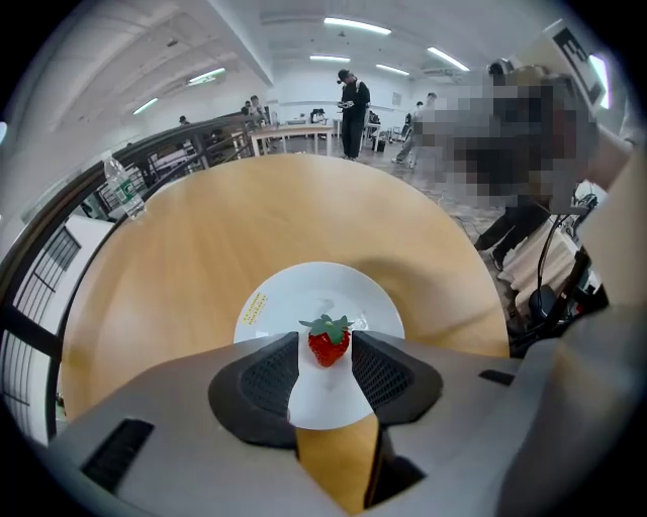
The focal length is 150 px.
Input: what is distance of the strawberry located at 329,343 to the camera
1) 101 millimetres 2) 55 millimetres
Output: 1
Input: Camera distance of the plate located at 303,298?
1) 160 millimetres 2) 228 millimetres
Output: 1
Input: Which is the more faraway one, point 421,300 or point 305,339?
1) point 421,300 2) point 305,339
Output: 1
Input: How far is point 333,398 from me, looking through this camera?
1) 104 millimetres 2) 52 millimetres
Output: 1
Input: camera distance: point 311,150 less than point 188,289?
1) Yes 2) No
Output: 2
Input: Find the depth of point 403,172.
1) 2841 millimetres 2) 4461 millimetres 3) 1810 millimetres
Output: 1
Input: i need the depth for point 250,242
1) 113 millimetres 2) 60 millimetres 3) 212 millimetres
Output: 3
